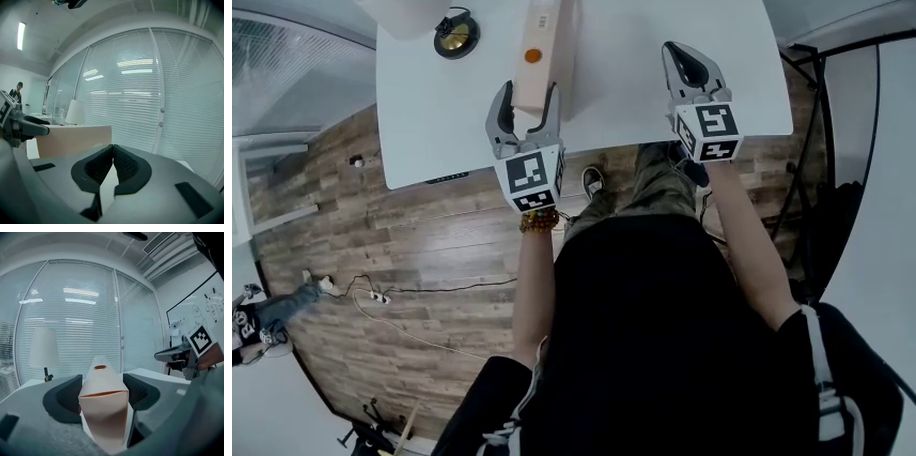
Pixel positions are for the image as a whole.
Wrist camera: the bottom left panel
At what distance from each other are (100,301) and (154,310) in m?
1.120

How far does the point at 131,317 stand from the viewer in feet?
2.629

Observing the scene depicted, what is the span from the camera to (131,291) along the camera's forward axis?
0.864 metres

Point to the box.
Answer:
[104,407]

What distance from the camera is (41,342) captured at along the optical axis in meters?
0.180

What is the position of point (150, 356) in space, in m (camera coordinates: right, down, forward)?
(0.603, 0.199, 0.963)

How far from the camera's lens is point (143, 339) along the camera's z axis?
0.885 m

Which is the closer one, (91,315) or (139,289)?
(91,315)

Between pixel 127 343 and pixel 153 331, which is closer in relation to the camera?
pixel 127 343

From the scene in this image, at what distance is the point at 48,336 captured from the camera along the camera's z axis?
20.9cm

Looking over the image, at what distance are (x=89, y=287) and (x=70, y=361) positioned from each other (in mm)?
795

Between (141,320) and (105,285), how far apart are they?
67.5 cm

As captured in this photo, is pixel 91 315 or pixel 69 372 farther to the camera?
pixel 91 315

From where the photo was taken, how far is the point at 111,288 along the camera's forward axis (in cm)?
69.9

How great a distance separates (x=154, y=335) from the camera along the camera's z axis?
3.440 feet

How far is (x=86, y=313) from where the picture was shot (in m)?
0.552

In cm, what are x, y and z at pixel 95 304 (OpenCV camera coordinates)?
(-15.8, -40.6, 59.5)

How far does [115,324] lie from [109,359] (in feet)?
1.187
